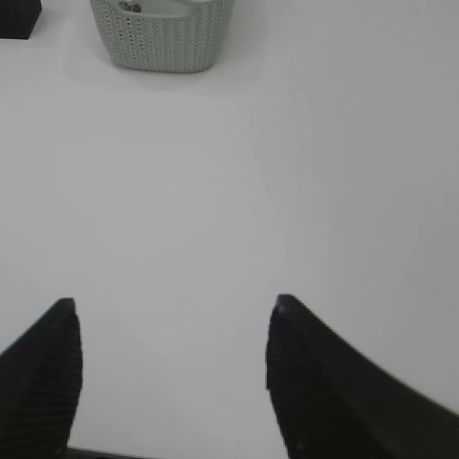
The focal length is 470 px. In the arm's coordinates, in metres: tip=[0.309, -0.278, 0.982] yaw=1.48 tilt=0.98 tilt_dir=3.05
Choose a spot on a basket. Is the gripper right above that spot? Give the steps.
Basket: at (175, 35)
Where the gripper would land: (165, 426)
Offset right in the image ≈ 0.013 m
Offset up in the image ≈ 0.364 m
Image right, in the arm's axes = (cos(yaw), sin(yaw)) = (cos(1.48), sin(1.48)) = (0.091, 0.996)
Image up, in the arm's axes = (-sin(yaw), cos(yaw)) = (-0.996, 0.091)
Move = offset right · image right + offset up · image up = 0.013 · (0.091, 0.996) + 0.364 · (-0.996, 0.091) = (-0.361, 0.046) m
New position = tip + move = (0.309, -0.278) + (-0.361, 0.046) = (-0.052, -0.232) m
Length of the move = √((-0.361)² + 0.046²) = 0.364 m
Lined up (within 0.02 m)? 0.364 ≥ 0.02, so no
